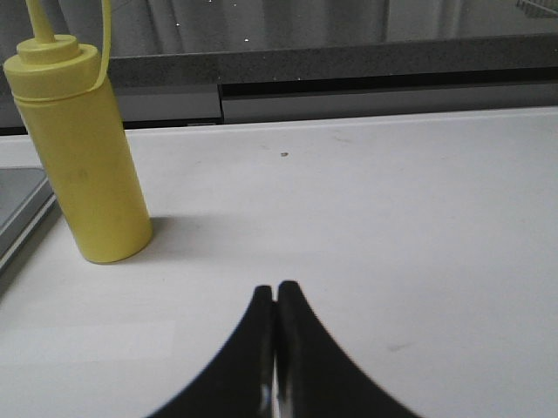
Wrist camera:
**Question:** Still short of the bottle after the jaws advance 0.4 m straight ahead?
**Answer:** no

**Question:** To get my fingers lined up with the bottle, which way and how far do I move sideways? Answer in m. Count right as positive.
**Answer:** -0.138

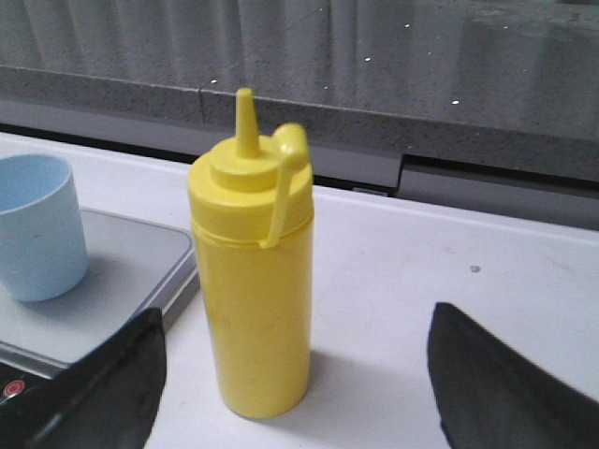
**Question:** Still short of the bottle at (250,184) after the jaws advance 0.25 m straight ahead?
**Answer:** no

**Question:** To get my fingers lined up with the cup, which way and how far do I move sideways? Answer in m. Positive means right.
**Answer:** -0.169

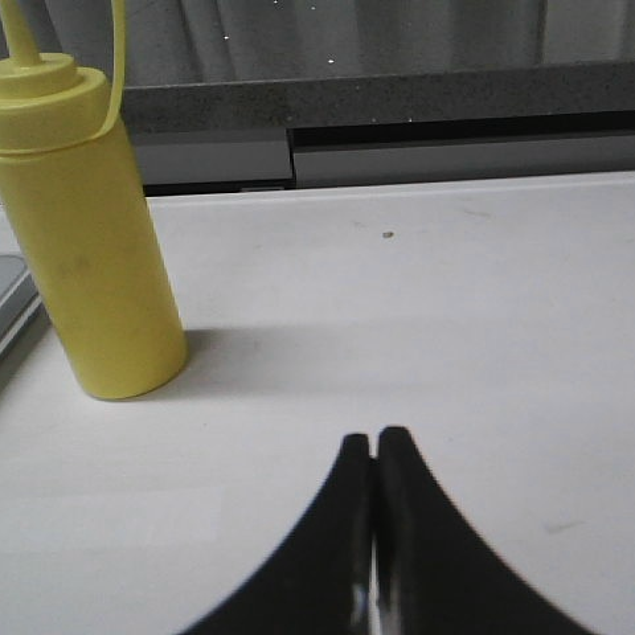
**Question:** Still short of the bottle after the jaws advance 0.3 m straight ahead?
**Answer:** no

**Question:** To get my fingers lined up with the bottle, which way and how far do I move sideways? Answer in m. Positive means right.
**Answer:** -0.138

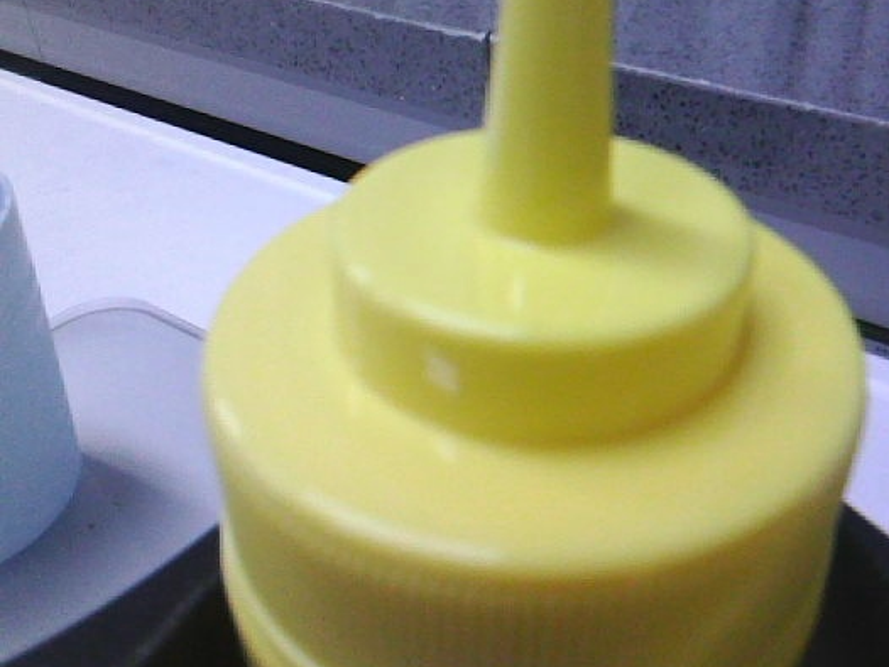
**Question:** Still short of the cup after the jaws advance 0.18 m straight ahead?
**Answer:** no

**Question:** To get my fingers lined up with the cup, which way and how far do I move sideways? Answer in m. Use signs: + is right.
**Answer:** -0.123

